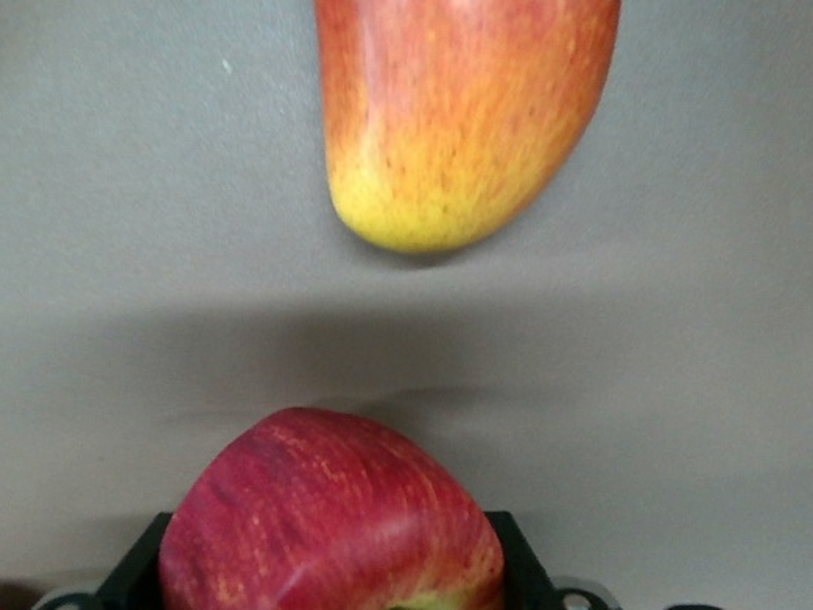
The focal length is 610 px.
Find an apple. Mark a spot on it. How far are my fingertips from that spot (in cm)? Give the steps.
Where the fingertips would meet: pixel (337, 533), depth ≈ 16.4 cm
Apple: pixel (324, 548), depth ≈ 11.5 cm
Ahead = object depth − fingertip depth = 11.5 − 16.4 = -4.9 cm
Right of the fingertips ≈ 0.1 cm
Down from the fingertips ≈ -1.6 cm
Total distance = √(ahead² + right² + down²) = √((-4.9)² + 0.1² + (-1.6)²) = 5.2 cm
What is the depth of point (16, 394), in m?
0.165
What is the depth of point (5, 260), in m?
0.159
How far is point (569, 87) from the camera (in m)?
0.111
